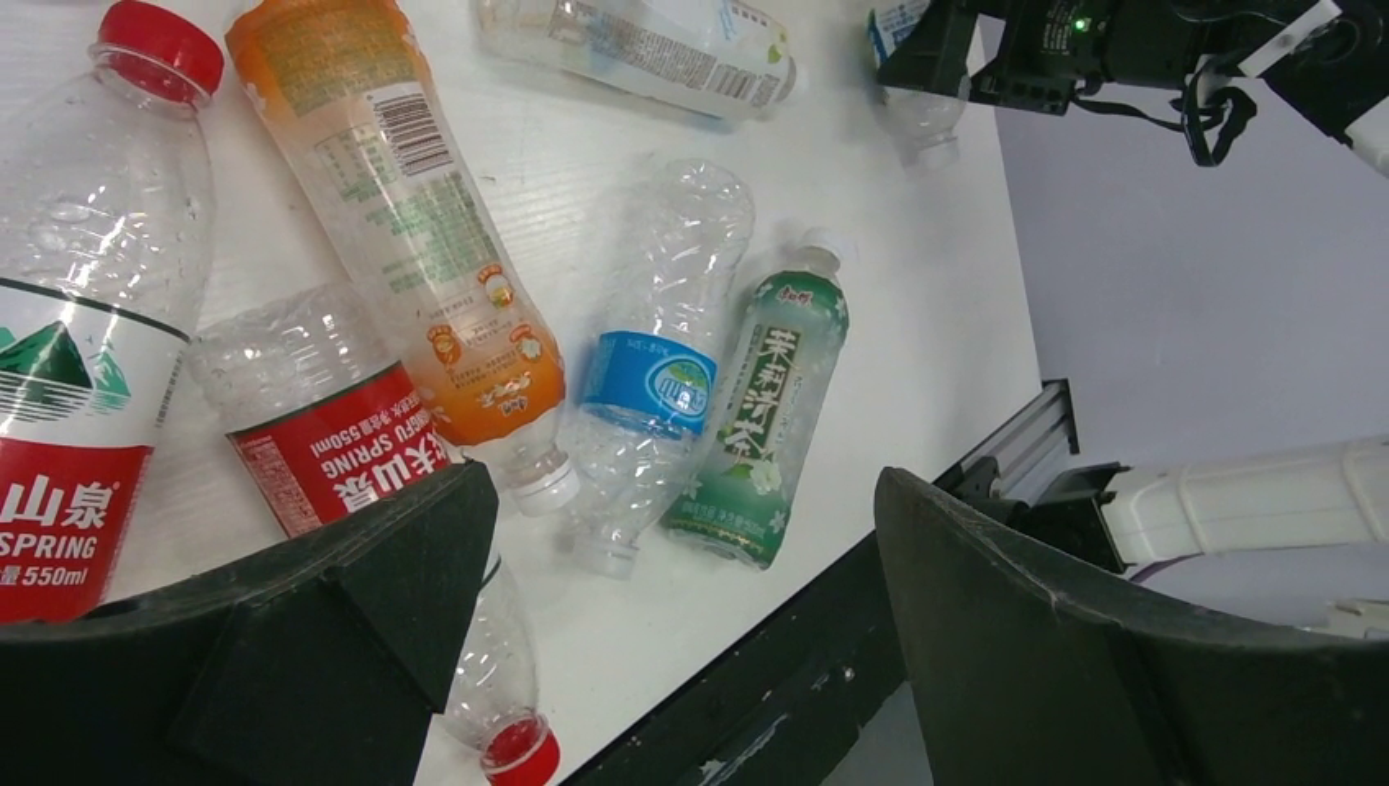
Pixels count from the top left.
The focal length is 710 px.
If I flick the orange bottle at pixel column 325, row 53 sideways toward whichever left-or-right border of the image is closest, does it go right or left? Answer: left
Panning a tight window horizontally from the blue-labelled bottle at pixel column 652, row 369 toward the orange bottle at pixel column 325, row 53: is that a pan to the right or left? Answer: left
